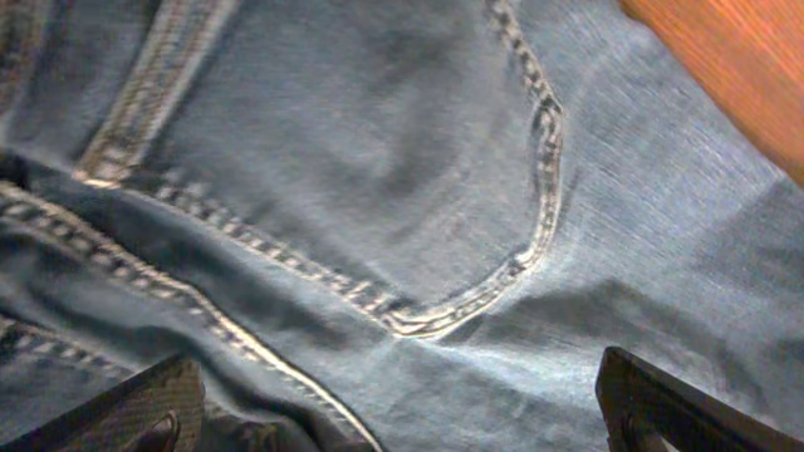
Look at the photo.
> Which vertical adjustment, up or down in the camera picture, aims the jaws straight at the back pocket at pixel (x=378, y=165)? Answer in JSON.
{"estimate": "up"}
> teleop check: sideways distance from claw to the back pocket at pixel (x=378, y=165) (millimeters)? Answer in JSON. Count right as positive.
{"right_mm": -9}
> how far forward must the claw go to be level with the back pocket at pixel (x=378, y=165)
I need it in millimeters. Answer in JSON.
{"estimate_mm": 80}
